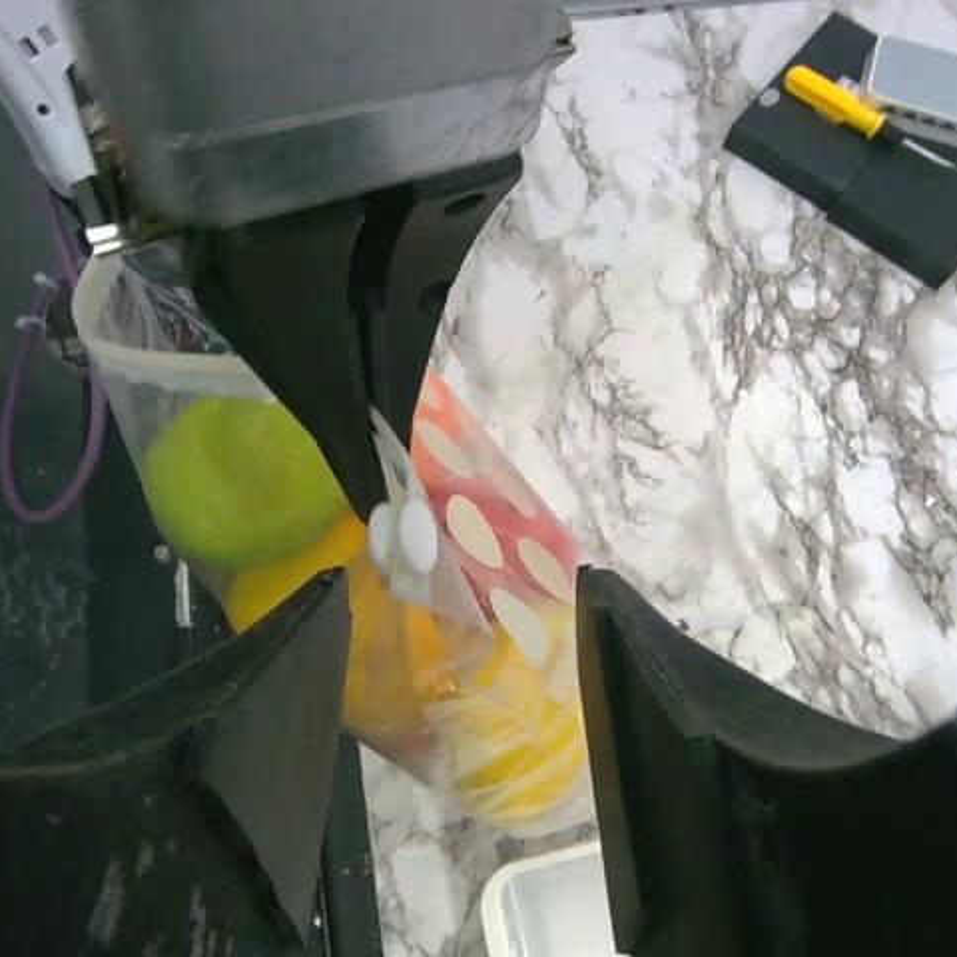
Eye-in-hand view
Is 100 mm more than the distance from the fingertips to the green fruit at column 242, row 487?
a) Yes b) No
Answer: b
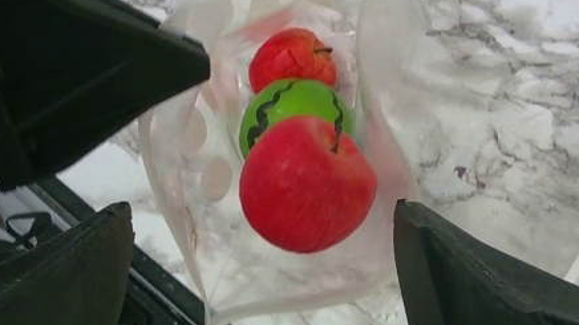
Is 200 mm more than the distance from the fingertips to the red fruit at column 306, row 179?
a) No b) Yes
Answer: b
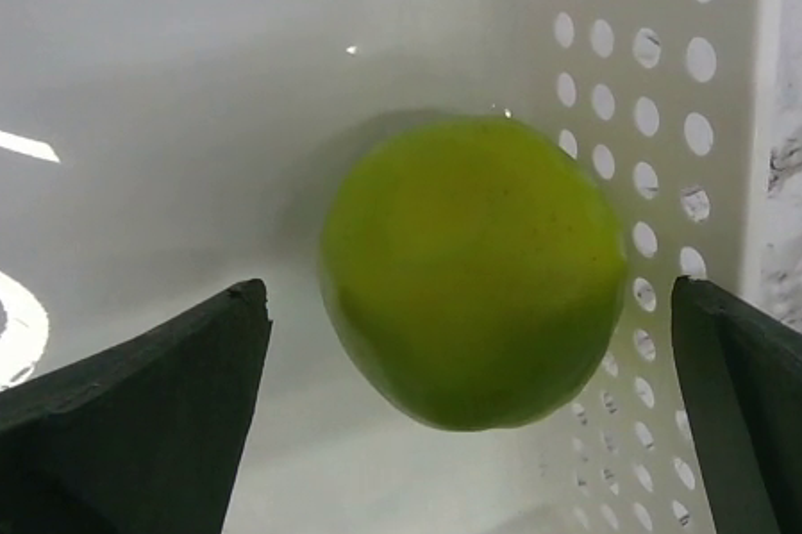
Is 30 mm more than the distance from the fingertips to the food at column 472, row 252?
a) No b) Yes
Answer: b
